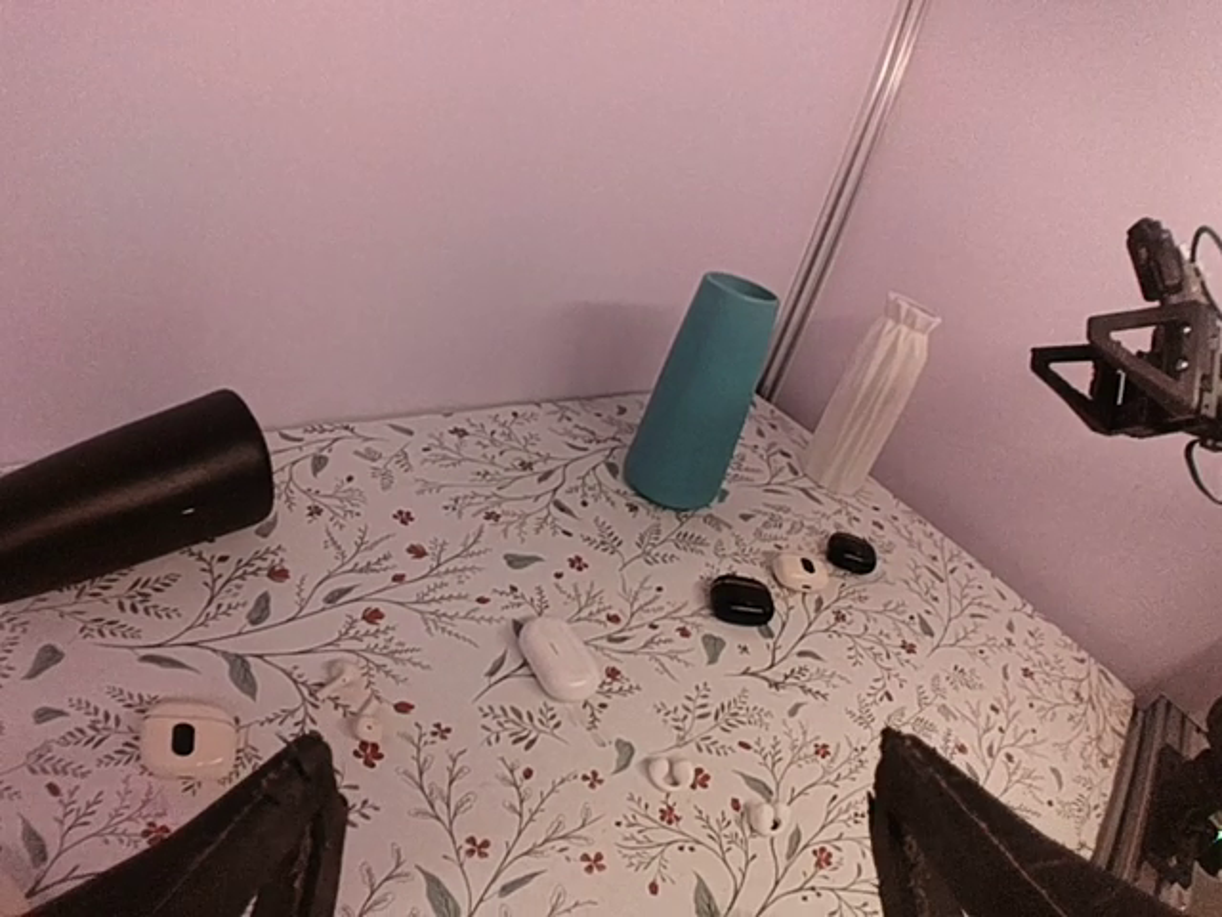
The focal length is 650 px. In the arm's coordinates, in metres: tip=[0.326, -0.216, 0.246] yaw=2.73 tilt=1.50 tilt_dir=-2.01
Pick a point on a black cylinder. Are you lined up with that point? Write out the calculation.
Black cylinder: pixel (176, 478)
Going straight down, the gripper lands: below the picture
Offset right in the picture ≈ -0.226 m
Offset up in the picture ≈ 0.233 m
Picture right, in the arm's axes = (cos(yaw), sin(yaw)) = (cos(2.73), sin(2.73)) = (-0.916, 0.400)
Picture up, in the arm's axes = (-sin(yaw), cos(yaw)) = (-0.400, -0.916)
Move = offset right · picture right + offset up · picture up = -0.226 · (-0.916, 0.400) + 0.233 · (-0.400, -0.916) = (0.114, -0.304) m
New position = tip + move = (0.326, -0.216) + (0.114, -0.304) = (0.440, -0.520) m
Distance to move = √(0.114² + (-0.304)²) = 0.325 m
Lined up (within 0.02 m)? 0.325 ≥ 0.02, so no
